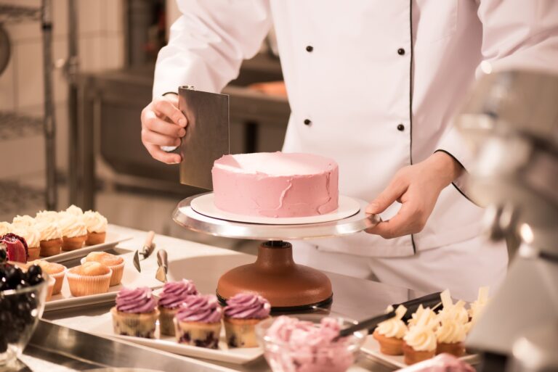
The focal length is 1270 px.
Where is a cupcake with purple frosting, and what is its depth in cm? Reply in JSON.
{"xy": [173, 303], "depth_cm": 169.1}
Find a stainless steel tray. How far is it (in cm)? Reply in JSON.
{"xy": [271, 230], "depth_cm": 174.0}
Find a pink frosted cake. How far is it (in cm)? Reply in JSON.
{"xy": [275, 185], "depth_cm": 180.6}
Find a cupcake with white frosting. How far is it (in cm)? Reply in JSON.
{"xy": [420, 340], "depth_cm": 160.5}
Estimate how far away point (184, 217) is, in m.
1.814
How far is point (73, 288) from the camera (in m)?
1.843
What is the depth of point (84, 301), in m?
1.815
